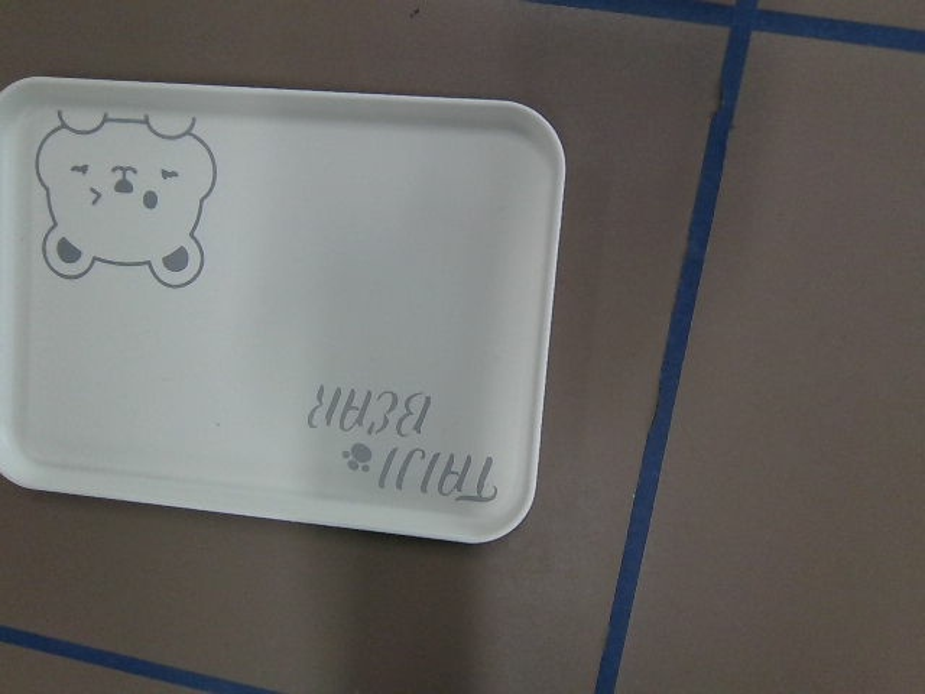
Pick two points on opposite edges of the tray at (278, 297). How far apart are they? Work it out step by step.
Real size ≈ 22.4 cm
Edge pixels: (262, 515), (284, 92)
Apparent size = √((284 - 262)² + (515 - 92)²) = 424 px
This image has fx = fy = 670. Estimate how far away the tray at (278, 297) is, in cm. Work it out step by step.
Distance = focal length · real size / apparent size = 670 · 22.4 / 424 = 35.4 cm
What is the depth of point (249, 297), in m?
0.358
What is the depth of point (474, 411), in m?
0.350
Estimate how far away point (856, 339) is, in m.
0.328
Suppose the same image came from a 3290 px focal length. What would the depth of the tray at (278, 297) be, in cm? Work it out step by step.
Distance = focal length · real size / apparent size = 3290 · 22.4 / 424 = 173.8 cm
